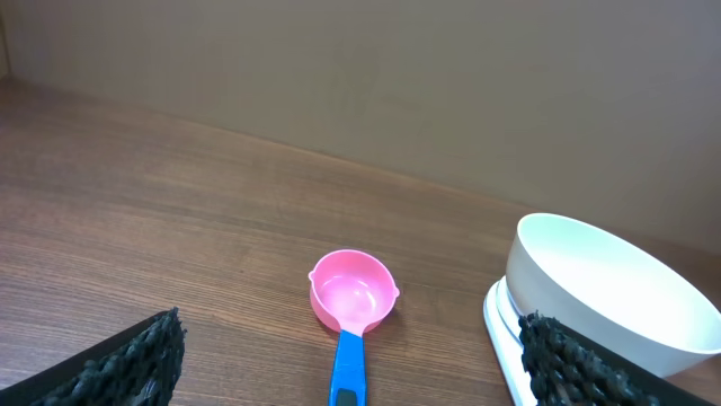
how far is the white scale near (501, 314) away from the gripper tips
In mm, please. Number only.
281

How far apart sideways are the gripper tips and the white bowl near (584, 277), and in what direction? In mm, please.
right by 235

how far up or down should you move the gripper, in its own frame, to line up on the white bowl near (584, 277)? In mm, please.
down by 165

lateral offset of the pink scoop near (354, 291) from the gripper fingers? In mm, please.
left by 6

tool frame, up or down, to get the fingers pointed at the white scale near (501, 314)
down

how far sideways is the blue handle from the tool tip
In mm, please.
left by 7

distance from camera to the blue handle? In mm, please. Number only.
256

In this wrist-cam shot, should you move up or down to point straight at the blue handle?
down

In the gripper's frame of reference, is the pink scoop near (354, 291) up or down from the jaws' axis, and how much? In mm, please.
down by 146

